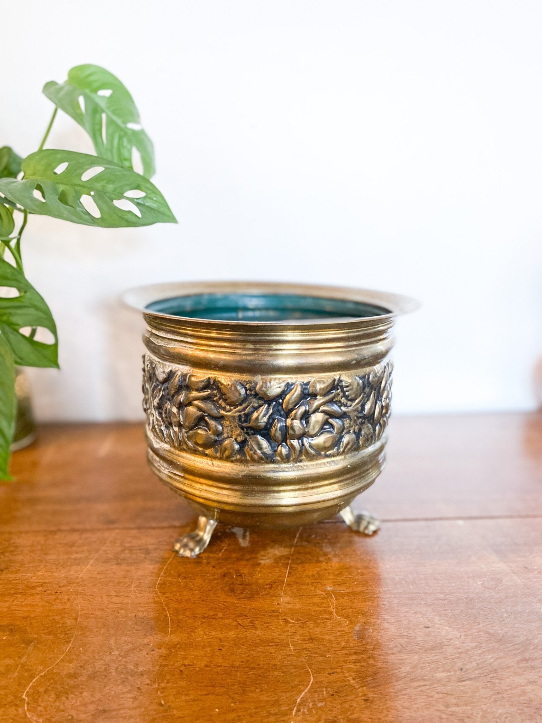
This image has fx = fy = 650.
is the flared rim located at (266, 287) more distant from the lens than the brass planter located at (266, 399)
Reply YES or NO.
YES.
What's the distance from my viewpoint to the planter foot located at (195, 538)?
433 millimeters.
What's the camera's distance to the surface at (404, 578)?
410 millimeters.
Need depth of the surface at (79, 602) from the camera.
387 millimeters.
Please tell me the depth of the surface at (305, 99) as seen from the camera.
568 millimeters.
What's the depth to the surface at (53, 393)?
636 millimeters.
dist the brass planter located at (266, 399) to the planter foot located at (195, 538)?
122 millimeters.
